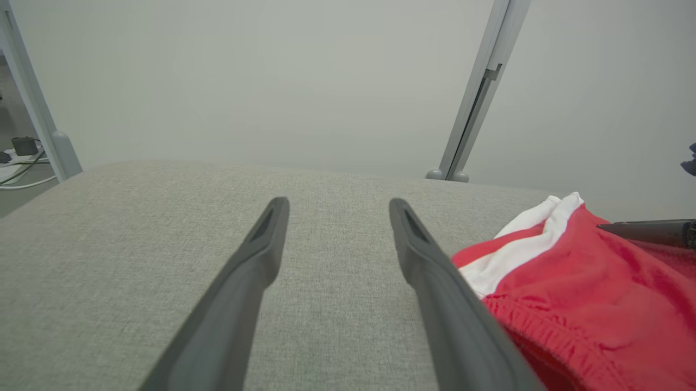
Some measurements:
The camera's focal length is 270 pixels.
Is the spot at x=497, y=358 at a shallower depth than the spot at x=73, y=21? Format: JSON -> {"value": true}
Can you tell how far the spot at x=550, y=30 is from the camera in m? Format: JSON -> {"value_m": 0.532}
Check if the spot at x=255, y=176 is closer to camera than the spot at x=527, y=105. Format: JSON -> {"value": true}
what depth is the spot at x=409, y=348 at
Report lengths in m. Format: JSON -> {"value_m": 0.165}
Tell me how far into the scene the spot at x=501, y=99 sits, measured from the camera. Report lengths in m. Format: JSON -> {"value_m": 0.608}
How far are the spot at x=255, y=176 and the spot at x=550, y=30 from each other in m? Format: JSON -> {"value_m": 0.644}
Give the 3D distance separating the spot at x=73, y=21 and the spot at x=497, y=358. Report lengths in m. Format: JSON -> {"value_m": 0.870}
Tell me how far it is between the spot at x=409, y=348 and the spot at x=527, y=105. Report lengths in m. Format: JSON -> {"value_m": 0.654}
